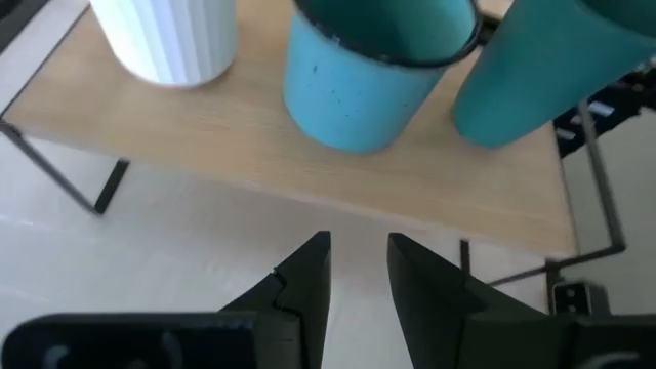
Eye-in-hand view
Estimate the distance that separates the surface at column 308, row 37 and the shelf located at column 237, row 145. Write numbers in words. Nine centimetres
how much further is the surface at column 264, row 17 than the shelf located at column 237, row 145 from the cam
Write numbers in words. Seven centimetres
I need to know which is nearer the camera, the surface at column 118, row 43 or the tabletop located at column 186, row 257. The surface at column 118, row 43
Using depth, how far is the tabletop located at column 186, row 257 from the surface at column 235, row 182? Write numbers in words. Fifteen centimetres
